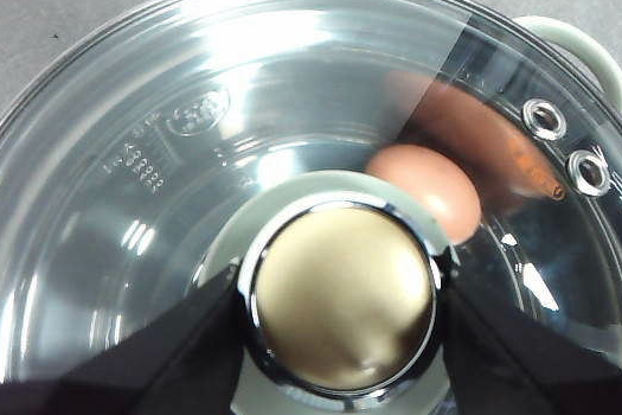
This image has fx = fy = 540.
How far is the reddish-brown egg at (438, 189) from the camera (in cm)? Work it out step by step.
True size: about 5.2 cm
Edge pixels: (387, 147), (479, 224)
Size in the image = sqrt((479 - 387)^2 + (224 - 147)^2) = 120 px
Depth = focal length * true size / size in the image = 540 * 5.2 / 120 = 23.4 cm
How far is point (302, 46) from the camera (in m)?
0.209
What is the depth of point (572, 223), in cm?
20.6
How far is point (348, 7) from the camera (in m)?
0.203
